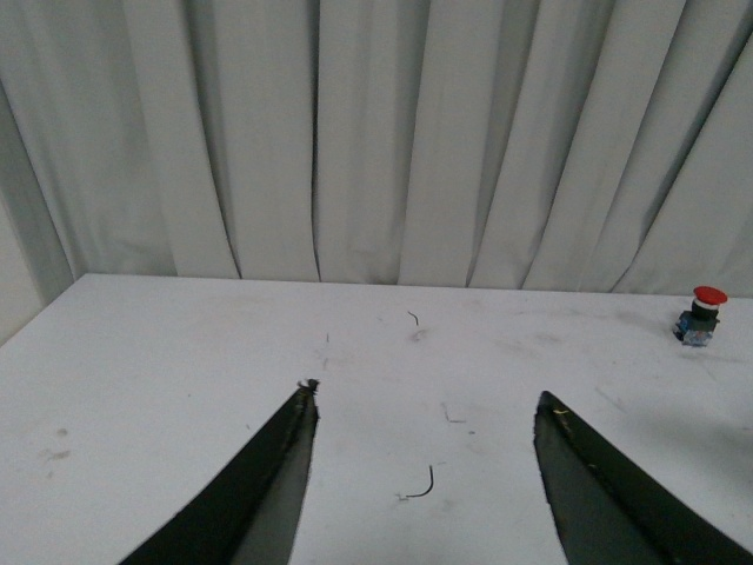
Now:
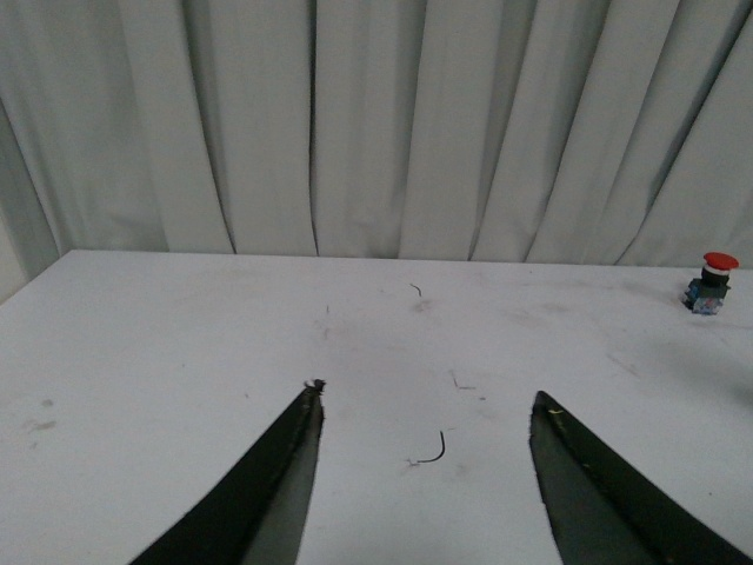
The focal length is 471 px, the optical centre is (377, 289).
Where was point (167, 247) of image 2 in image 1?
[175, 272]
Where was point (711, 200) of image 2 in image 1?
[703, 233]
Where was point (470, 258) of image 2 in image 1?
[467, 285]
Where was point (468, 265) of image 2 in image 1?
[466, 292]
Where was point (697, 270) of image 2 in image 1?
[689, 299]
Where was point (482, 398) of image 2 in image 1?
[472, 432]
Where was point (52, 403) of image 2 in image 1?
[66, 432]
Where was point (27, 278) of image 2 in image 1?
[43, 303]
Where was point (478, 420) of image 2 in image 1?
[466, 455]
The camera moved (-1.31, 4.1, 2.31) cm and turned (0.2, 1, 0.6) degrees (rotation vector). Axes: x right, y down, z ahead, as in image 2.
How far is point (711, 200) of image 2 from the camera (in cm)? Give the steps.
Same point in image 1: (703, 233)
Lens distortion: small
With the camera's turn undone = (703, 233) rotated by (-0.2, -1, -0.6) degrees = (690, 232)
Shift in y = 232 - 200 = 32 px
Pixels from centre = 232 - 289 = -57 px
Depth = (focal length · move down - pixels from centre · move ahead) / shift = (471 · 4.1 - (-57) · 2.31) / 32 = (1931.1 - (-131.67)) / 32 = 2062.77 / 32 = 64.5 cm
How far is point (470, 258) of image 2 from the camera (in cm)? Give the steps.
Same point in image 1: (467, 285)
Lens distortion: small
With the camera's turn undone = (467, 285) rotated by (-0.2, -1, -0.6) degrees = (458, 286)
Shift in y = 286 - 258 = 28 px
Pixels from centre = 286 - 289 = -3 px
Depth = (focal length · move down - pixels from centre · move ahead) / shift = (471 · 4.1 - (-3) · 2.31) / 28 = (1931.1 - (-6.93)) / 28 = 1938.03 / 28 = 69.2 cm
